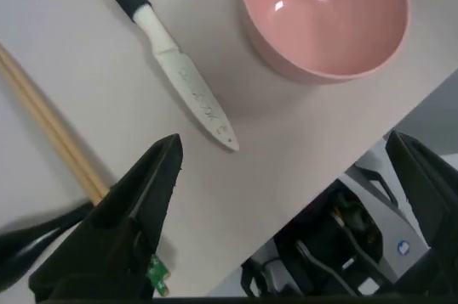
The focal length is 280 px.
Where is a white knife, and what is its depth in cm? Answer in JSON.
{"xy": [178, 66], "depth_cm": 25.4}
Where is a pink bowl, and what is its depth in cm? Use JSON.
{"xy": [323, 39], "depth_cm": 30.2}
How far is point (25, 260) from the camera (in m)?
0.20
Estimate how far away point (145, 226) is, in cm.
8.7
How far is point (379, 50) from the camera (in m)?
0.24
